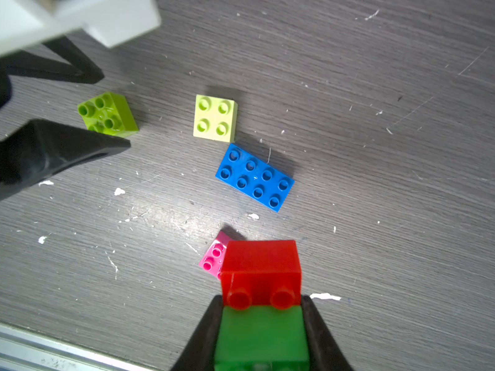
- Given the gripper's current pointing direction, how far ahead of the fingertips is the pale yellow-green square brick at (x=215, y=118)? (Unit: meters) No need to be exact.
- In the pointing direction, the distance still to close between the jaws and the pale yellow-green square brick at (x=215, y=118) is 0.12 meters.
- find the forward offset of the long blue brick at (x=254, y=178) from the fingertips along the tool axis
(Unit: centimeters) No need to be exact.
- Moving straight along its axis, the tool tip reaches the level of the long blue brick at (x=254, y=178) after 10 centimeters.
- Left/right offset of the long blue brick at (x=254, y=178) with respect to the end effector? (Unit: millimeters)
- Lining my fingers up with the long blue brick at (x=254, y=178) takes a sideways move of 13 millimeters left.
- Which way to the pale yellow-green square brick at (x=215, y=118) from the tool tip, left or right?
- To grasp the pale yellow-green square brick at (x=215, y=118), the jaws have to slide left.
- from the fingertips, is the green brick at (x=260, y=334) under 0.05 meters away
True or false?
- true
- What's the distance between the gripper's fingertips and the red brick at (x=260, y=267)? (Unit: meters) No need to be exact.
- Right now, the red brick at (x=260, y=267) is 0.03 meters from the gripper tips.
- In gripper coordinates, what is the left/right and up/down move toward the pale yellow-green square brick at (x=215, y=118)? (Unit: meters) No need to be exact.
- In the gripper's frame, pointing the fingers straight at the pale yellow-green square brick at (x=215, y=118) calls for a shift of 0.05 meters left and 0.06 meters up.
